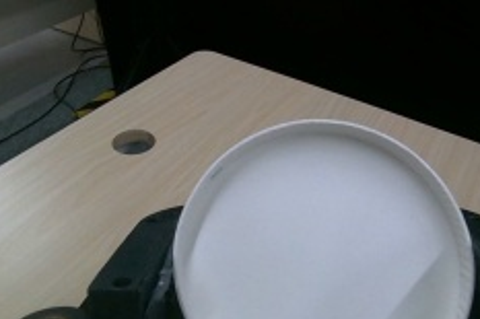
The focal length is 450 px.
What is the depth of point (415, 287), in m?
0.080
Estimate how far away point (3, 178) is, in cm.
45.7
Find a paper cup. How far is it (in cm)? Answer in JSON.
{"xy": [324, 264], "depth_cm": 8.1}
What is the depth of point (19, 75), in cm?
168.2
